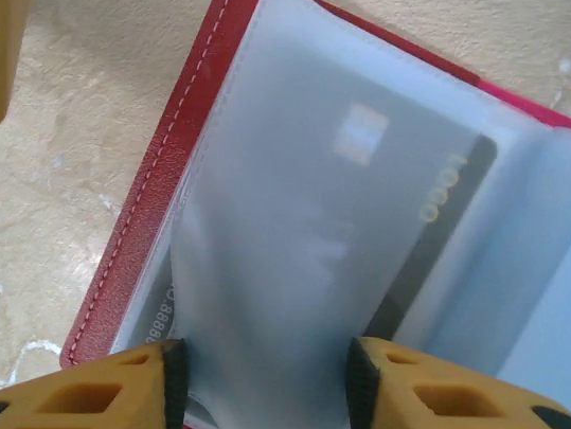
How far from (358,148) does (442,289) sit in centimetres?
3.5

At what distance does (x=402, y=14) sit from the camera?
0.298 ft

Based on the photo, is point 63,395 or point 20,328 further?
point 20,328

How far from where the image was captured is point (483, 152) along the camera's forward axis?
0.281ft

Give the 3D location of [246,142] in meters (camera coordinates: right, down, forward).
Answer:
(-0.008, -0.016, 0.089)

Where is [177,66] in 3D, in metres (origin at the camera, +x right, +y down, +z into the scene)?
(-0.025, -0.035, 0.096)

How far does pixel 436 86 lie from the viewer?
0.086 metres

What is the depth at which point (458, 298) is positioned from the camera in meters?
0.092

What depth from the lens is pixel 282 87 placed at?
0.088 metres

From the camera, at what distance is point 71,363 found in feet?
0.350

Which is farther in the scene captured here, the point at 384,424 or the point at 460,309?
the point at 460,309

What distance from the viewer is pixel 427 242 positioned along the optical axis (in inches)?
3.53

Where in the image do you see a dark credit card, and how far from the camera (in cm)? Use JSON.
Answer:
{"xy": [438, 242], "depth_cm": 9.0}

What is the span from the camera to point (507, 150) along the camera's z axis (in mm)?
86

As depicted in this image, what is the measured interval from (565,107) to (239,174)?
0.070 metres

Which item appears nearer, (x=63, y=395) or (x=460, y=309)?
(x=63, y=395)

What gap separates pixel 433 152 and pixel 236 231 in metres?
0.044

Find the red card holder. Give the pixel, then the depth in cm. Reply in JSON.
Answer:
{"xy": [157, 189], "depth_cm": 9.9}

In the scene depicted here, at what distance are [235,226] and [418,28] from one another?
0.193 ft
